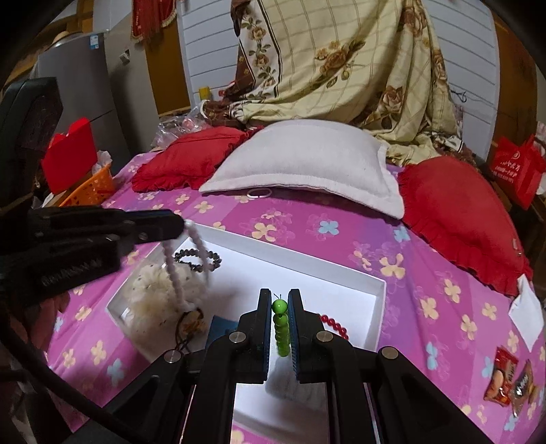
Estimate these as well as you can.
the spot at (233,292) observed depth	28 cm
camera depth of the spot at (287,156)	38 cm
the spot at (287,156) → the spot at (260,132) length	16 cm
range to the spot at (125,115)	120 cm
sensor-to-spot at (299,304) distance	10 cm
